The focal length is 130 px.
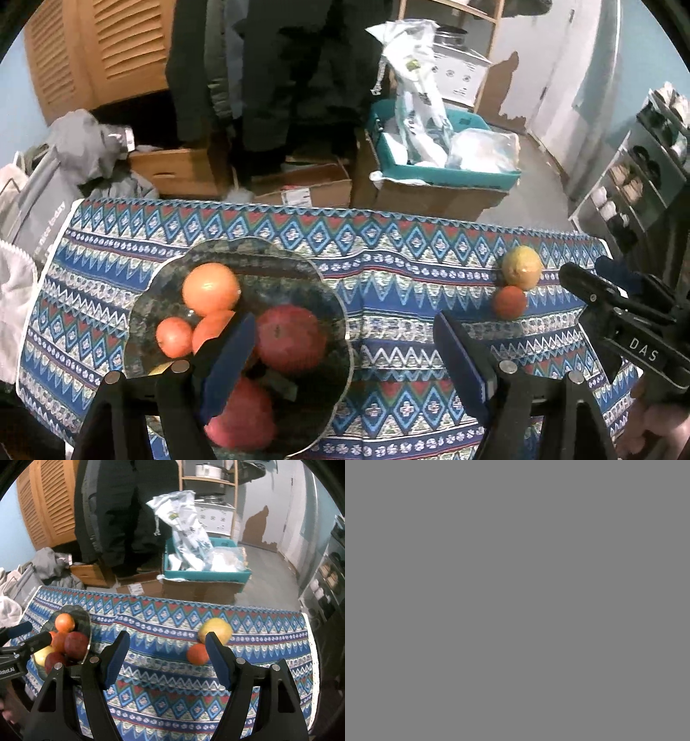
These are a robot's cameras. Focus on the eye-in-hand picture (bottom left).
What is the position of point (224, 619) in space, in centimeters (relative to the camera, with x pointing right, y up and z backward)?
(14.2, -4.7, -30.3)

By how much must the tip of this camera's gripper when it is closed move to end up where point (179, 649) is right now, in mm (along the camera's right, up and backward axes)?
(27, -74, -151)

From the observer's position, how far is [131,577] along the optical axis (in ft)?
2.61

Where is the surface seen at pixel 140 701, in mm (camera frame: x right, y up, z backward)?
(-52, -199, -203)

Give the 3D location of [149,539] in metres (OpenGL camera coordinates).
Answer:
(-0.080, 0.273, -0.561)

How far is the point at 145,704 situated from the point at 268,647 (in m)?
0.32

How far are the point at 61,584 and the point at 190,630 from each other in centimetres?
93.4

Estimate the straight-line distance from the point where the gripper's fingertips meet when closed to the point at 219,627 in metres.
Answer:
0.15

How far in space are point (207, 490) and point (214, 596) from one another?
73.6 cm

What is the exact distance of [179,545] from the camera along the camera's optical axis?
0.51m

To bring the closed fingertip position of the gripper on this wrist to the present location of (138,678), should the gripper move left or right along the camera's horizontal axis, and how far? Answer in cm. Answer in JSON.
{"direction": "left", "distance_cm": 5.8}

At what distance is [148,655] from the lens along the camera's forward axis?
268 mm

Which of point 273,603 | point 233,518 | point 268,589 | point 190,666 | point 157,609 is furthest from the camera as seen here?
point 268,589

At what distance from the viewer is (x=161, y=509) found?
1.308 ft

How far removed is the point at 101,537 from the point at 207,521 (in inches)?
20.77

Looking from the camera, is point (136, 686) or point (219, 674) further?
point (136, 686)

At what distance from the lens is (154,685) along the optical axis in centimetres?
22.8

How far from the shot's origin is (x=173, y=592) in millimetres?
557

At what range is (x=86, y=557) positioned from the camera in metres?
0.60

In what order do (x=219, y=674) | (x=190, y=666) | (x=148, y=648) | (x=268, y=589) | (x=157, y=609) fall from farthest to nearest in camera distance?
(x=268, y=589), (x=157, y=609), (x=148, y=648), (x=190, y=666), (x=219, y=674)

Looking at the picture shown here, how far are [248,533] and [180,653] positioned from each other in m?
1.64

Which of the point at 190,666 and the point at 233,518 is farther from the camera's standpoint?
the point at 233,518

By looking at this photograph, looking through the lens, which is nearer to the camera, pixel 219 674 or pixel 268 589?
pixel 219 674

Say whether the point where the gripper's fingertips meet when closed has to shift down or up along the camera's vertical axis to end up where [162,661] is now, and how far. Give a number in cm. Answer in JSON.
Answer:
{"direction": "down", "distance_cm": 9.4}

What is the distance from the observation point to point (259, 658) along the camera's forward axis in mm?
244

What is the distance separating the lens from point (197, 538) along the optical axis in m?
0.53

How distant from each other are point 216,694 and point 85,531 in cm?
78.8
